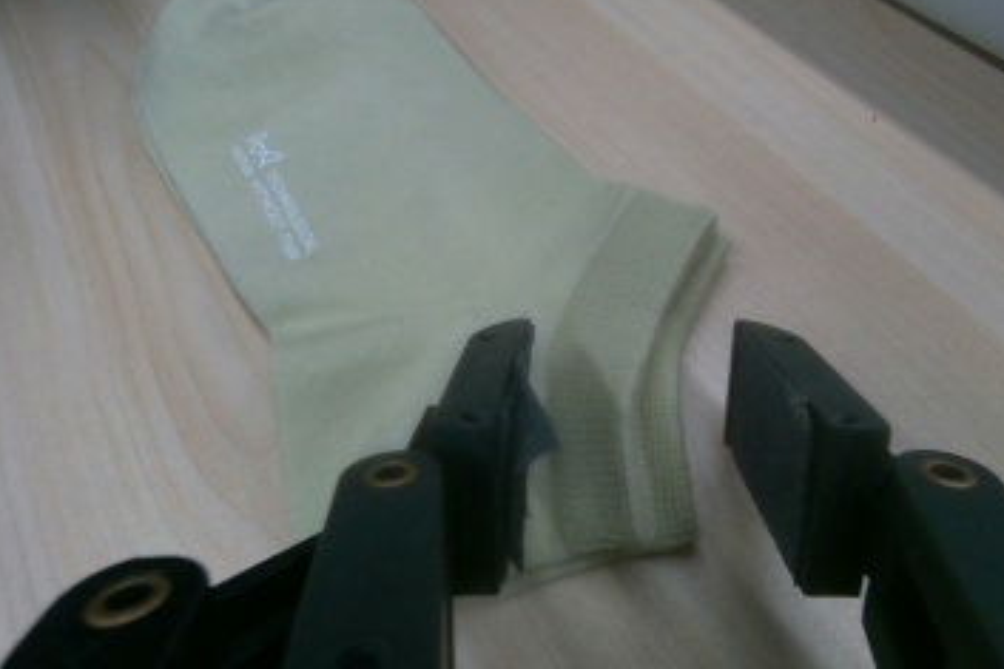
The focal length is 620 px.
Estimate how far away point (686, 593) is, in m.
0.105
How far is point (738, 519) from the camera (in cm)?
11.0
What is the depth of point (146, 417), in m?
0.129
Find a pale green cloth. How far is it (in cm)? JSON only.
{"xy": [405, 223], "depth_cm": 14.6}
